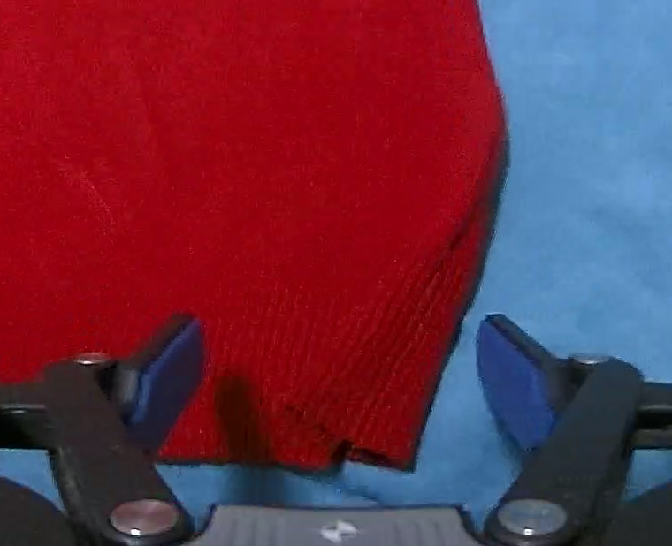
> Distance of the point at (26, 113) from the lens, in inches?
Approx. 10.7 inches.
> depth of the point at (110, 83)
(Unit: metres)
Approx. 0.275 metres.
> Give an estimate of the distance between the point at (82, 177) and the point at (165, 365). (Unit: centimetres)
Approx. 15.6 centimetres.
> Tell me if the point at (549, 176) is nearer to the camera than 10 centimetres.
No.
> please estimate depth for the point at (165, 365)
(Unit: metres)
Approx. 0.115 metres.
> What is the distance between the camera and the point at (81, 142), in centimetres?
Approx. 25.6 centimetres.
